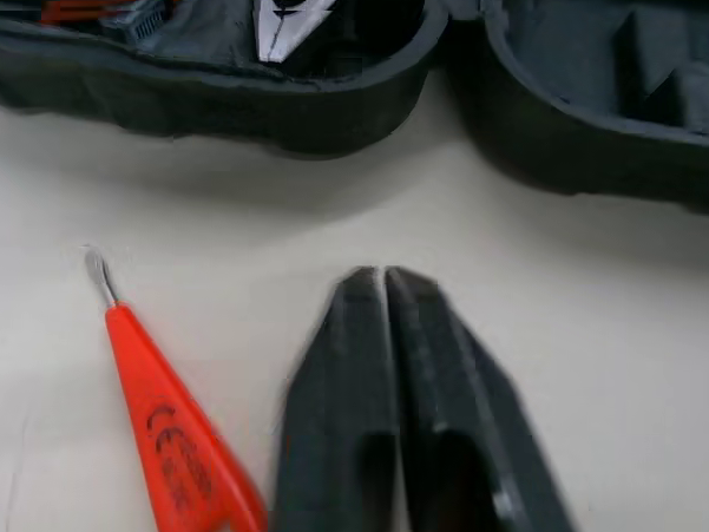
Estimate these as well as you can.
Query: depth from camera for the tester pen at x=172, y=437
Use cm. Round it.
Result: 9 centimeters.
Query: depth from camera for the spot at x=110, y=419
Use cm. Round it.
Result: 10 centimeters.
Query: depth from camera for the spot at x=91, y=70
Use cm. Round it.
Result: 11 centimeters.
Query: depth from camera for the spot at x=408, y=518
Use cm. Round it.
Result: 7 centimeters.
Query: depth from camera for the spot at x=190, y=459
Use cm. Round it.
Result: 9 centimeters.
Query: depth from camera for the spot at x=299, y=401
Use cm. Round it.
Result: 6 centimeters.
